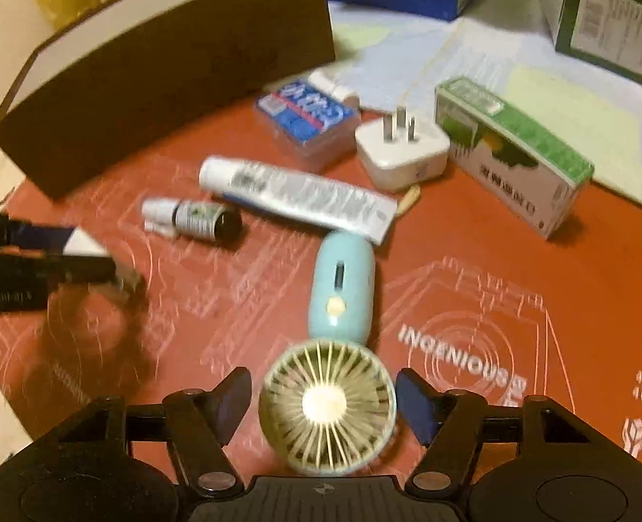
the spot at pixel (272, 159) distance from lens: 28 cm
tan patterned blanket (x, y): no tan patterned blanket in view
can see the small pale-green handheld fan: yes
